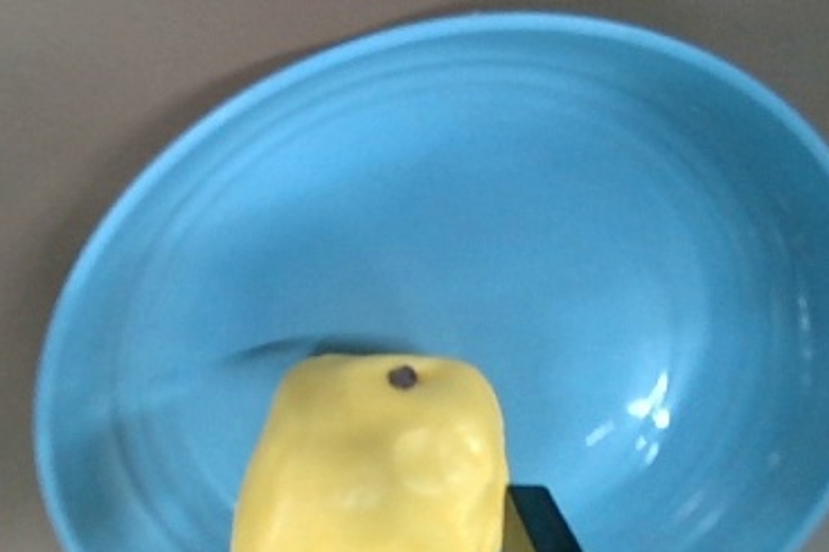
**Question:** Which way to the light-blue plate located at (667,226) from the tool tip, left or right?
**Answer:** right

**Question:** i need the depth for the potato located at (372,508)
Give it in centimeters. Number only.
**Answer:** 17.5

**Question:** Measure the sideways offset of the potato located at (372,508) from the jaws. Give it in centimeters.
**Answer:** 2.3 right

**Question:** After a 10 centimetres push forward along its pointing axis, is the end effector still shy of the light-blue plate located at (667,226)? Write 1 for yes and 0 for no.
**Answer:** 0

**Question:** How much higher or lower than the tool line is the light-blue plate located at (667,226), as seen by the wrist camera? Give it in centimeters.
**Answer:** 4.4 up

